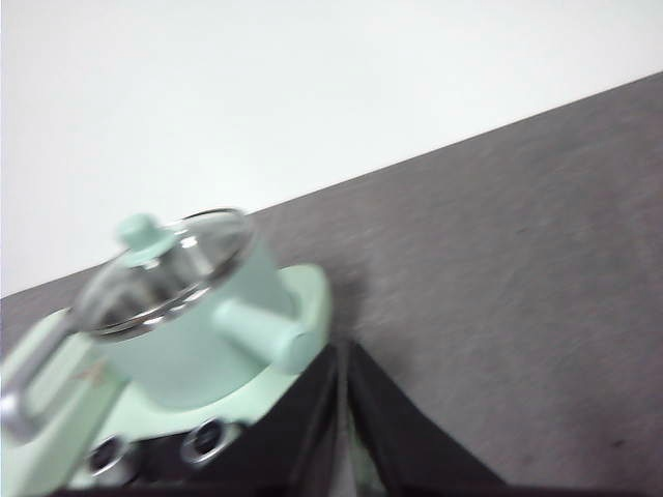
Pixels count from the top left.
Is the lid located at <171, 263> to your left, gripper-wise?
Yes.
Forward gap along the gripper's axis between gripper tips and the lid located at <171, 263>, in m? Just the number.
0.237
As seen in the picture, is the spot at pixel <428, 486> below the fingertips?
Yes.
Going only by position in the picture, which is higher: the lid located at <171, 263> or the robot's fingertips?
The lid located at <171, 263>.
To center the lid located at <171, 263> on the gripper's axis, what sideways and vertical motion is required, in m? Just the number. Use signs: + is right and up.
-0.134, -0.074
